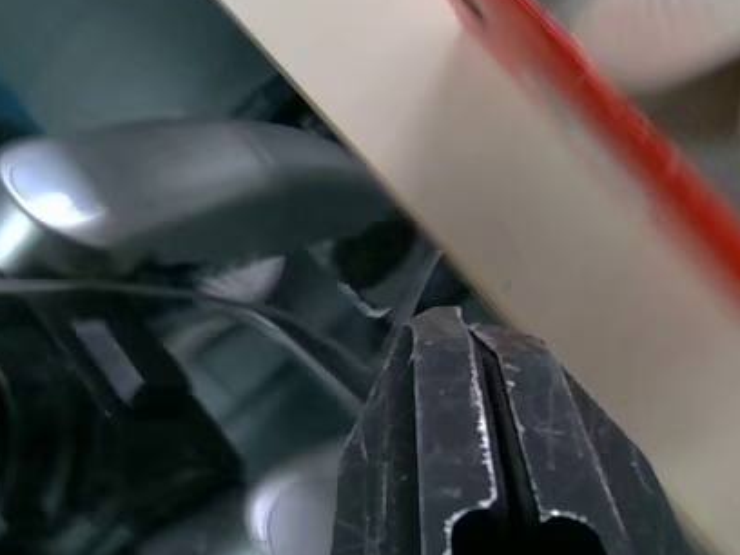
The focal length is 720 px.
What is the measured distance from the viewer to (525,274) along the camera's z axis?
223mm

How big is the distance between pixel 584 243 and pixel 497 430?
16.1cm

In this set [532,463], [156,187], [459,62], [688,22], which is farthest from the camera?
[156,187]

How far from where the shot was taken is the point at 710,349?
0.660 ft

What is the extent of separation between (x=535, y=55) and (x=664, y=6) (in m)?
0.035

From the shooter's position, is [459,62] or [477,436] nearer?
[477,436]

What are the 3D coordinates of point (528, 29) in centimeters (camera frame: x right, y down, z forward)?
(3.8, -5.8, 16.8)

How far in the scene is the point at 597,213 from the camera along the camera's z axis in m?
0.218

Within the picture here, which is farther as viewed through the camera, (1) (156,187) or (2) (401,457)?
(1) (156,187)

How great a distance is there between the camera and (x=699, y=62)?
0.183 m

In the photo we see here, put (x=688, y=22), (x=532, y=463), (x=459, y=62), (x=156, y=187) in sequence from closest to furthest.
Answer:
(x=532, y=463) → (x=688, y=22) → (x=459, y=62) → (x=156, y=187)

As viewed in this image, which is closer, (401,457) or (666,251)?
(401,457)

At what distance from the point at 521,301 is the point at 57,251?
0.783ft

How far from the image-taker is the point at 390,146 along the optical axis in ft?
0.794

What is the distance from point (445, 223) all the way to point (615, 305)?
0.197ft

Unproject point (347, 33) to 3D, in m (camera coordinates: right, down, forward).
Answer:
(-0.007, -0.085, 0.252)

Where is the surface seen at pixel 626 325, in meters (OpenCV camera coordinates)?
(0.078, 0.014, 0.210)

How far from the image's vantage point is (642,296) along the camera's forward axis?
0.210 metres

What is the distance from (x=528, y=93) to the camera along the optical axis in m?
0.226

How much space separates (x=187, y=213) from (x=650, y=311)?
0.292 metres

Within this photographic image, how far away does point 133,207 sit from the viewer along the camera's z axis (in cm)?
39.1

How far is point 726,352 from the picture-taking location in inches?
7.87

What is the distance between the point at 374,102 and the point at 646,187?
0.102 meters
